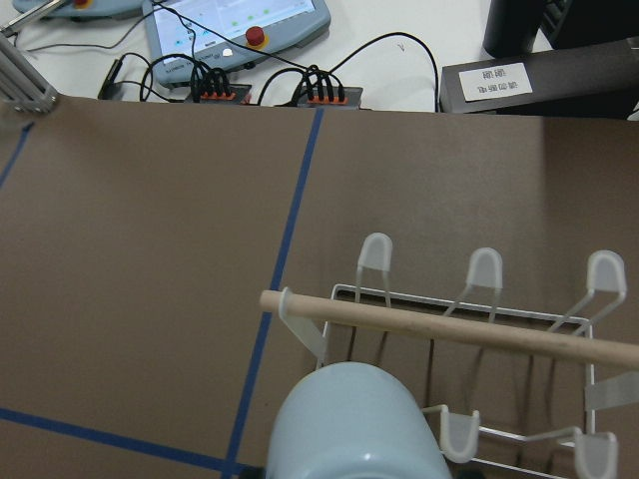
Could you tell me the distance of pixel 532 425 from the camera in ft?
1.25

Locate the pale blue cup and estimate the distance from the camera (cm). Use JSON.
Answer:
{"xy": [359, 423], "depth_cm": 14.5}

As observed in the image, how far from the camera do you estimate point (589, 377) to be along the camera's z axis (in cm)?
38.4

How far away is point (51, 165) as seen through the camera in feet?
1.94

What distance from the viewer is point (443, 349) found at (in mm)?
415

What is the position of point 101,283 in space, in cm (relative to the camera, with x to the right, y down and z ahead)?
(-24.1, 5.0, 50.7)

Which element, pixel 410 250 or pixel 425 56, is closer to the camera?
pixel 410 250

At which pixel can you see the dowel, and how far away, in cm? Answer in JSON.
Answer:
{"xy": [449, 327], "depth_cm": 25.1}

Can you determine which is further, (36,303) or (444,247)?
(36,303)

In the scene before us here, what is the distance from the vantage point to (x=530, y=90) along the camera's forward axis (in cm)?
56.1

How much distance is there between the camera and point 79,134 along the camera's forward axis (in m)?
0.61

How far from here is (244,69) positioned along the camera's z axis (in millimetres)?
745

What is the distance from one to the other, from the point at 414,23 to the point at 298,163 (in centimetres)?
36.9

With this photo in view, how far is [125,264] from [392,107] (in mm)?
420

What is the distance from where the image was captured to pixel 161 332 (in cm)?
47.0

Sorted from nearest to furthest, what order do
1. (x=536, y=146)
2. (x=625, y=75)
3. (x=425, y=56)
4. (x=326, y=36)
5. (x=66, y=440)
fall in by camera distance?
(x=66, y=440), (x=536, y=146), (x=625, y=75), (x=425, y=56), (x=326, y=36)

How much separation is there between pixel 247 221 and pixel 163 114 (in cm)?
20.8

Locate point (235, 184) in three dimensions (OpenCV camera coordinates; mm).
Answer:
(-99, -63, 533)

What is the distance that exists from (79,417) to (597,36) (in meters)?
0.66
